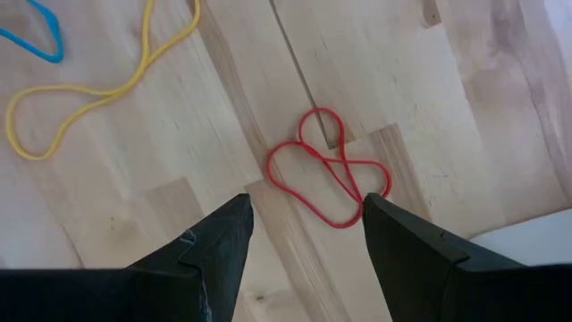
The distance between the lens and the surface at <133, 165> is 17.8 cm.
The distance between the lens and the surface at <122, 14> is 16.5 cm.
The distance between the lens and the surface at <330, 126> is 17.5 cm.
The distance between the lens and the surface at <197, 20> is 16.6 cm.
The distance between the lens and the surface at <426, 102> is 17.2 cm.
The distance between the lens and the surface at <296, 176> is 17.9 cm.
